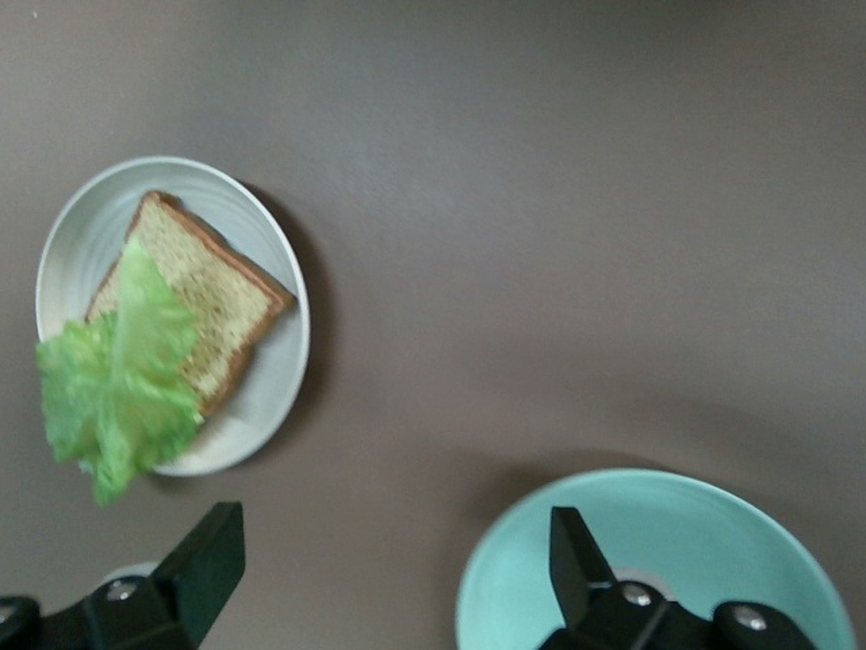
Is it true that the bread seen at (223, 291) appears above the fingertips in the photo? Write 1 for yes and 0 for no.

1

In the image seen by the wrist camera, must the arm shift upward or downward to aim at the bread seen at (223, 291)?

up

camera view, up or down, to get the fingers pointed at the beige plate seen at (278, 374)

up

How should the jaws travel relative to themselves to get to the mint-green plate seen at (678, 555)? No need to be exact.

right 15 cm, down 8 cm, forward 11 cm

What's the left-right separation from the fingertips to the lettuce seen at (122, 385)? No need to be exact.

left 18 cm

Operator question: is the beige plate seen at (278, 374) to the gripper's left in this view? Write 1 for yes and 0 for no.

1

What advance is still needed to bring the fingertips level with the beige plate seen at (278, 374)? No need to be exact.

17 cm

